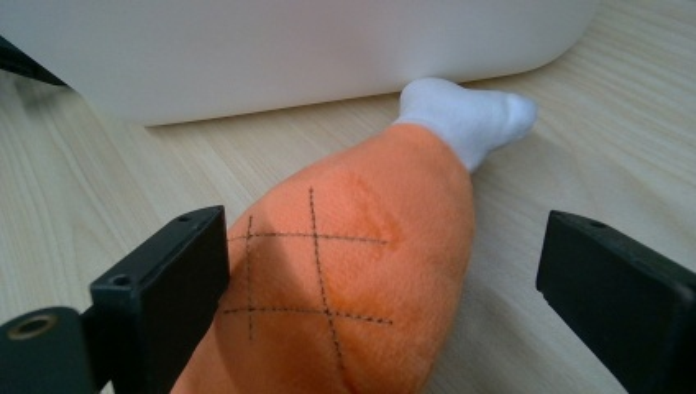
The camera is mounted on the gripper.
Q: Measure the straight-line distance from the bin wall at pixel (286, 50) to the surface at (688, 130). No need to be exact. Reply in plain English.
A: The straight-line distance between the bin wall at pixel (286, 50) and the surface at (688, 130) is 16 centimetres.
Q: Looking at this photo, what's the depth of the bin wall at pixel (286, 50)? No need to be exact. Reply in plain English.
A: The distance from the camera to the bin wall at pixel (286, 50) is 14 centimetres.
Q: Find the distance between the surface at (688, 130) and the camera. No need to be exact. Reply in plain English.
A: The z-distance from the camera to the surface at (688, 130) is 14 centimetres.
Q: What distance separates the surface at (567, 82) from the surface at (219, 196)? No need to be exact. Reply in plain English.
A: Between the surface at (567, 82) and the surface at (219, 196), the distance is 17 centimetres.
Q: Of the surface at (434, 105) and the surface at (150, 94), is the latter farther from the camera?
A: Yep.
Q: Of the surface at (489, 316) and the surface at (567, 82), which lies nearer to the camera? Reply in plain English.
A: The surface at (489, 316) and the surface at (567, 82) differ in depth, and the closer of them is the surface at (489, 316).
